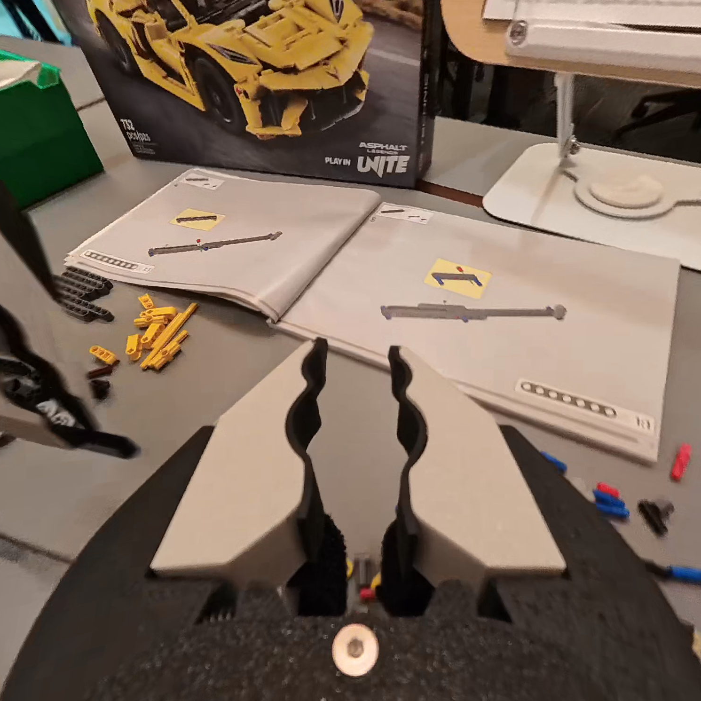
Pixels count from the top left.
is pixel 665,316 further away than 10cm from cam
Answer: yep
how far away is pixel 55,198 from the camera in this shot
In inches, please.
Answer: 19.3
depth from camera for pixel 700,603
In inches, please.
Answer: 6.2
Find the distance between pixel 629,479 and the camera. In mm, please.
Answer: 198
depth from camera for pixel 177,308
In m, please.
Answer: 0.334
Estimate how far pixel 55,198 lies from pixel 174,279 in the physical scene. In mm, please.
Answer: 273
